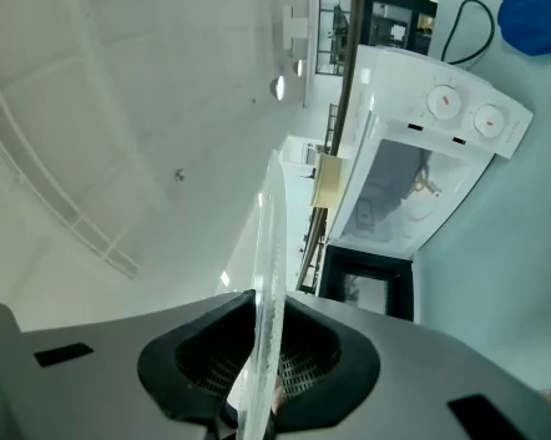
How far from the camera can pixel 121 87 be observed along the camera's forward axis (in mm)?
1558

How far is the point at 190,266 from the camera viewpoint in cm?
275.5

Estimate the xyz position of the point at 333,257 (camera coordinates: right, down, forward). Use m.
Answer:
(0.144, 0.094, 0.462)

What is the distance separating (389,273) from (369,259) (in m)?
0.066

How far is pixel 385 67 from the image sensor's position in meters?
0.166

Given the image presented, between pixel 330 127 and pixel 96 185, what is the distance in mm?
5755

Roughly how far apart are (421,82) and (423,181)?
1.021 ft

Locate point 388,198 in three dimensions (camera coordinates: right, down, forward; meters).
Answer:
(0.370, -0.064, 0.568)

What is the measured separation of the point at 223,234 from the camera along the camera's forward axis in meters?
3.067

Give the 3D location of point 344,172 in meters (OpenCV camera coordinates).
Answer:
(0.145, -0.097, 0.373)

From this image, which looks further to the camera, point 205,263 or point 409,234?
point 205,263

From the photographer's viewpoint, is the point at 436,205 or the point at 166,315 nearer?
the point at 166,315

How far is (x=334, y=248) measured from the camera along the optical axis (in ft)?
1.552

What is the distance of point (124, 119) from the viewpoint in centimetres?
178.1

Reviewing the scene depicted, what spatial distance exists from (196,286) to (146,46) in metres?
3.413

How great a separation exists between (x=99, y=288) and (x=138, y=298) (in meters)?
0.679

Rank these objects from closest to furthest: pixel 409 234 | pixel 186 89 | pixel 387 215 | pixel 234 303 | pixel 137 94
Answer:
1. pixel 234 303
2. pixel 409 234
3. pixel 387 215
4. pixel 137 94
5. pixel 186 89

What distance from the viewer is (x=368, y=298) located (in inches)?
16.71

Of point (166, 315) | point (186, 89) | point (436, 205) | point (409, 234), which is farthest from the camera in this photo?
point (186, 89)

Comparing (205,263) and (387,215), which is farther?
(205,263)

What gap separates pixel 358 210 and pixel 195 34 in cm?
342.6

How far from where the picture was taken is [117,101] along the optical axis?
160.4 centimetres

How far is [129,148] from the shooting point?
2012mm
